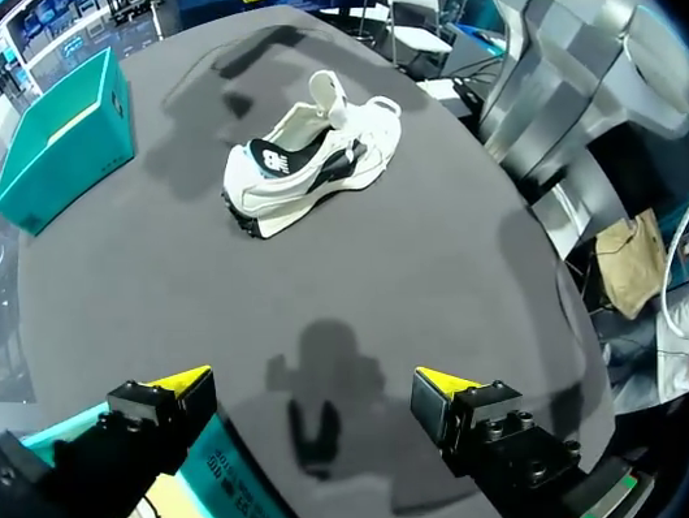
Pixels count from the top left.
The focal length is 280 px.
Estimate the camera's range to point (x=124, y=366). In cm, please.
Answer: That's 25.7cm.
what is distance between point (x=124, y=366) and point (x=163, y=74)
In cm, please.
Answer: Roughly 67.0cm.
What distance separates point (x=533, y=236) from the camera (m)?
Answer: It's roughly 0.417m from the lens.
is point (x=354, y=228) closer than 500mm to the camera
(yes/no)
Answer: yes
